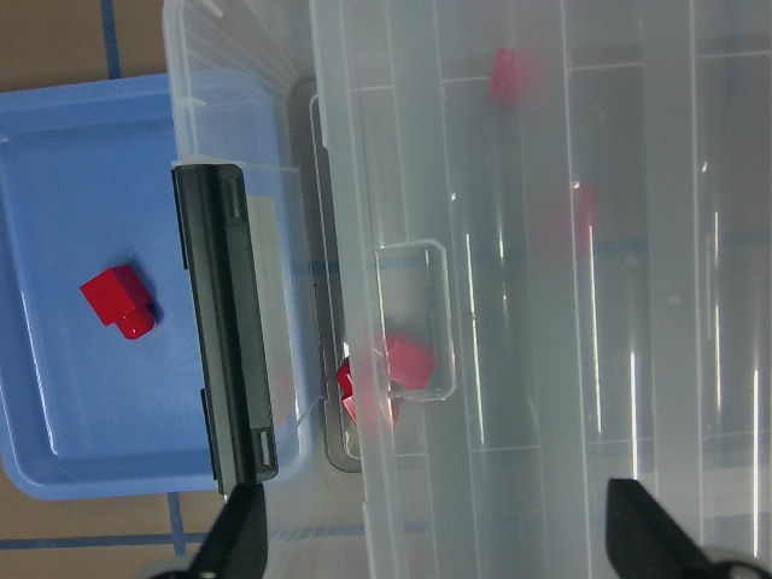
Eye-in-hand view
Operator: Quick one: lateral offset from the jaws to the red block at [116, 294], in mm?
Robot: Left 230 millimeters
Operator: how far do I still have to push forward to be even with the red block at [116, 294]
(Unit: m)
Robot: 0.284 meters
